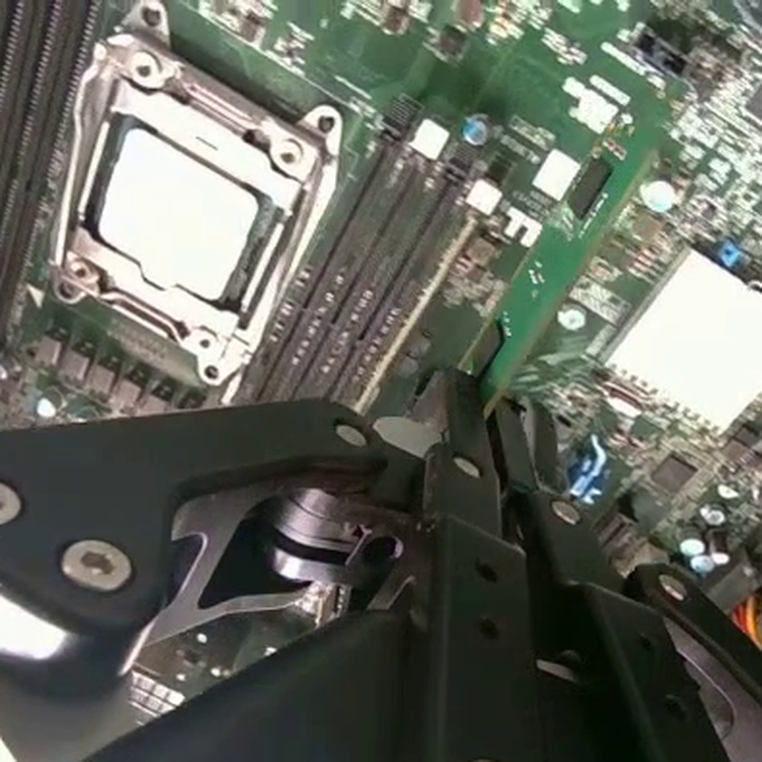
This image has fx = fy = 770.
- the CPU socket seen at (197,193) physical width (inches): 3.0
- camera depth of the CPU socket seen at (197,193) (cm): 23.1
